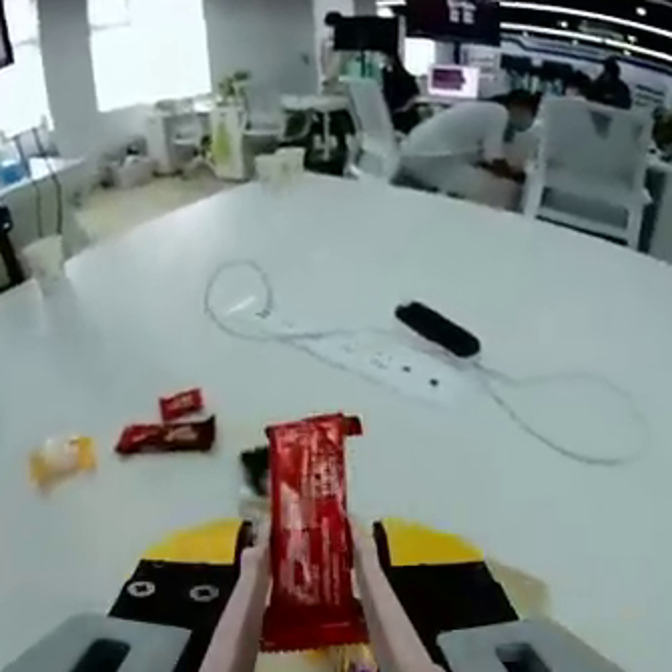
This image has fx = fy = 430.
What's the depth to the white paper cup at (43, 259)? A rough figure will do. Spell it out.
Six hundred seven millimetres.
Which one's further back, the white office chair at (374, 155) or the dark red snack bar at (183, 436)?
The white office chair.
